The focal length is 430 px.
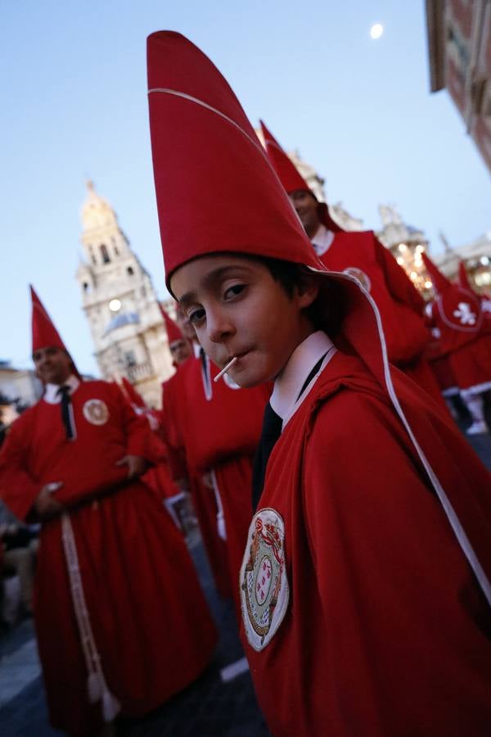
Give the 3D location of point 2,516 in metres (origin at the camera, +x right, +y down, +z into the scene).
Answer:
(-4.20, 2.56, 7.37)

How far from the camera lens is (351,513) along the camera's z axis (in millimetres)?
713

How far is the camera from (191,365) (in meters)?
3.46

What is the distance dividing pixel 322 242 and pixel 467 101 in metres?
17.9

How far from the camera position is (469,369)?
6680 mm

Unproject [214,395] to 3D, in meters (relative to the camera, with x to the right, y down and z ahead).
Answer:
(-0.21, 0.18, 2.87)

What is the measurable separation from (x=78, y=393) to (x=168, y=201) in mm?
2432

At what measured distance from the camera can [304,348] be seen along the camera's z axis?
3.59 feet

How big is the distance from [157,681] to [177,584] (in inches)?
22.7

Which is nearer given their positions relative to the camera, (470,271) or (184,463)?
(184,463)

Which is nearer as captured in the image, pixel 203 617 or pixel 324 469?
pixel 324 469

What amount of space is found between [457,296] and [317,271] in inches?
254

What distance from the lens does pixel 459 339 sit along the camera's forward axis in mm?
6699

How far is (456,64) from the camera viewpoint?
52.3ft

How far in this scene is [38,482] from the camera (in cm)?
290

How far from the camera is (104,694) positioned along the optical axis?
262 centimetres

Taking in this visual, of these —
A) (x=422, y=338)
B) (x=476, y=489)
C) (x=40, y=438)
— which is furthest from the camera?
(x=40, y=438)

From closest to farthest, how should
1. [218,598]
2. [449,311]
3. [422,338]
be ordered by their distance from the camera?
[422,338] → [218,598] → [449,311]

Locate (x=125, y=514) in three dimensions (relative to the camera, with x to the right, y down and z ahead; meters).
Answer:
(-0.85, 1.03, 3.01)

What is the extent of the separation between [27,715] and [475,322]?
7.04m

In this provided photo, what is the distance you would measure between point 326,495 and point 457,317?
22.5 ft

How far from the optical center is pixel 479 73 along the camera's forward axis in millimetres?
12695

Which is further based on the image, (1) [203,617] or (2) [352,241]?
(1) [203,617]
